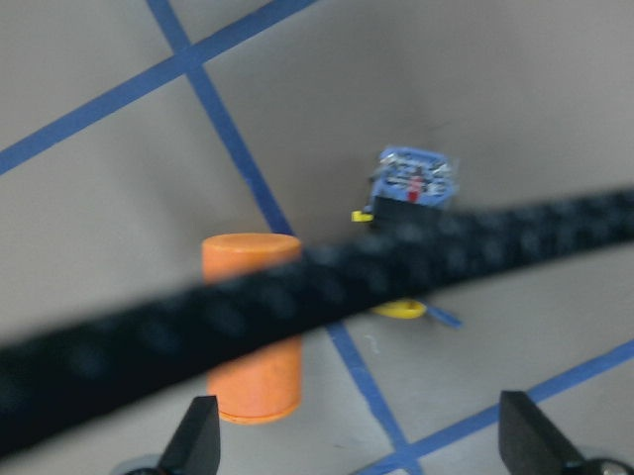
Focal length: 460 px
> what's the side-to-side gap from the fingers to the orange cylinder near (x=256, y=386)
Left by 4.1 cm
> What's the camera depth reading for the orange cylinder near (x=256, y=386)?
20.3 cm
